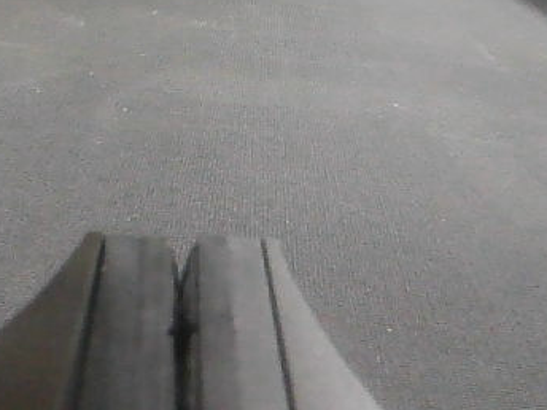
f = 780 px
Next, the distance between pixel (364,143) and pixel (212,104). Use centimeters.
11.2 cm
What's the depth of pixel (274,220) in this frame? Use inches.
16.9 in
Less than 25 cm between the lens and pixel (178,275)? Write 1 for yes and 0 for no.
1
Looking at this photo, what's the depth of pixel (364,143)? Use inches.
21.6 in
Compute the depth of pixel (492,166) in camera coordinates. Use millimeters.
556 mm
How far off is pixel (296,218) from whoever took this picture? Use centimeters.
43.6 cm
